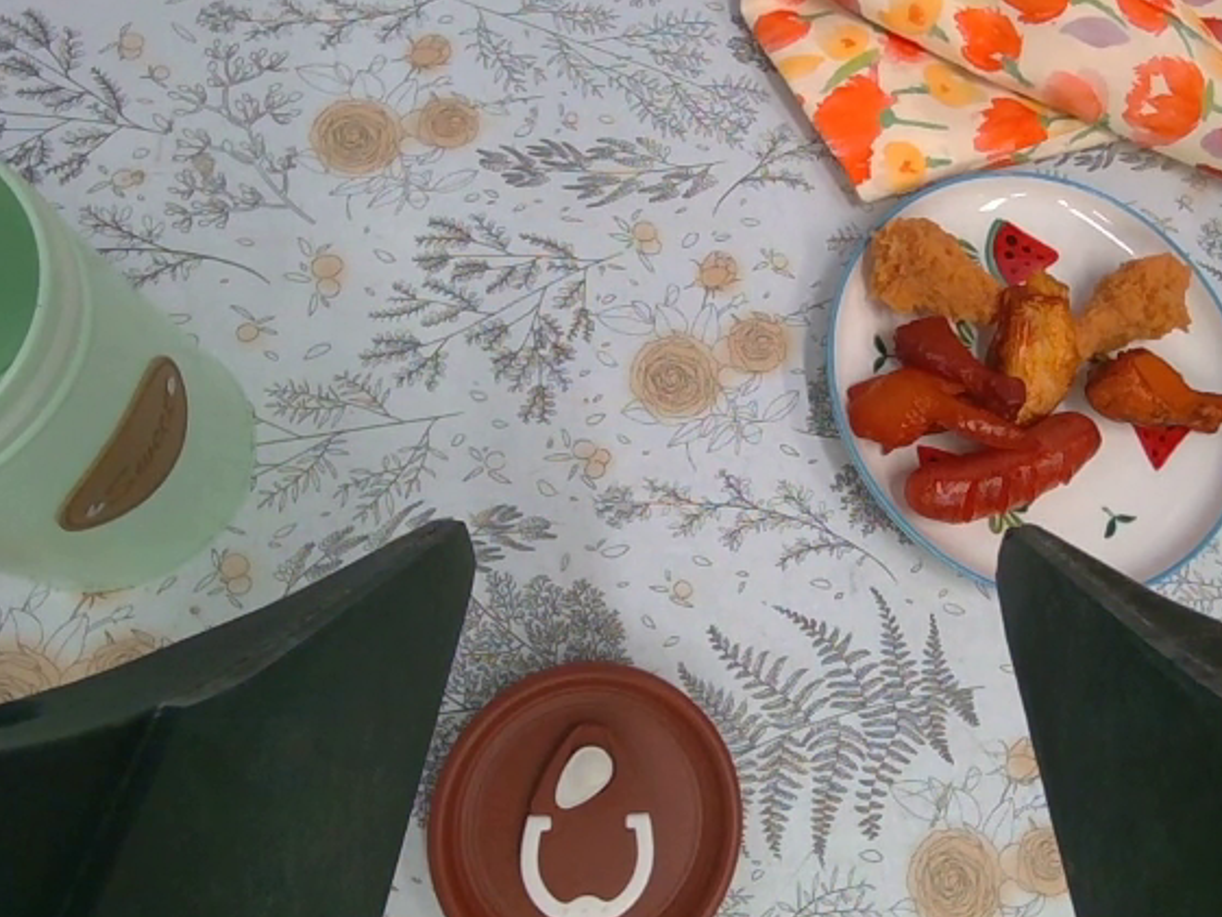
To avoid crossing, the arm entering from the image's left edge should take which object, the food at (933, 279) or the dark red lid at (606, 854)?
The dark red lid
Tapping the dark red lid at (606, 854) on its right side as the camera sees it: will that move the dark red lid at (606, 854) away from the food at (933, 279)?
Yes
